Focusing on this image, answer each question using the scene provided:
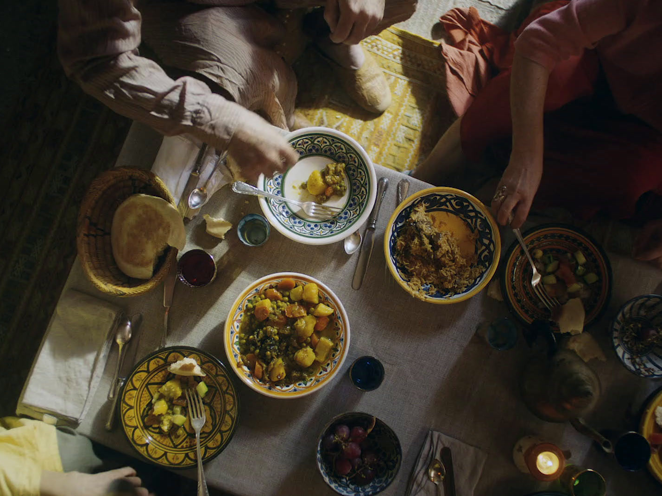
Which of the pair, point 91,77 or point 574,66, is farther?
point 574,66

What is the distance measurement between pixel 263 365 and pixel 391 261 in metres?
0.42

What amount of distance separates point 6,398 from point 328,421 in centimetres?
140

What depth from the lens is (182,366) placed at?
3.55 feet

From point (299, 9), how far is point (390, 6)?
31 centimetres

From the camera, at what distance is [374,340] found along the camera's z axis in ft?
3.95

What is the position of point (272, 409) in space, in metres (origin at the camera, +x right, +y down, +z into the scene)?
(-0.15, 0.42, 1.17)

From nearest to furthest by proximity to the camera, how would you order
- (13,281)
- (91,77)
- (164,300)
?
(91,77) < (164,300) < (13,281)

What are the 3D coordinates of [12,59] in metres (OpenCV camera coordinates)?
(-1.33, -0.79, 1.85)

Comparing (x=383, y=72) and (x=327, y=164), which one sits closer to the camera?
(x=327, y=164)

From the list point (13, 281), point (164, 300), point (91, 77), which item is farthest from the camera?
point (13, 281)

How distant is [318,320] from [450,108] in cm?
119

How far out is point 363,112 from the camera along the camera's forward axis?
1.89m

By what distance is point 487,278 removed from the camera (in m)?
1.16

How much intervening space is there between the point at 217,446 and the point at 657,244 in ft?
3.76

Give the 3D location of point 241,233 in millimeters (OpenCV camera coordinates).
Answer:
(-243, -38, 1217)

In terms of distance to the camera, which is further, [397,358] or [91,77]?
[397,358]

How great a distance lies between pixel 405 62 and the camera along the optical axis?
75.3 inches

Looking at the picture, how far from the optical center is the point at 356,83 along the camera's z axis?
5.84 feet

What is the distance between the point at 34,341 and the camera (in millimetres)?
1756

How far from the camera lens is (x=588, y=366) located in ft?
3.64

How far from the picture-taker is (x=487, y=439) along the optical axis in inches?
46.2

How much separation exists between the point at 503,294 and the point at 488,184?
417 mm
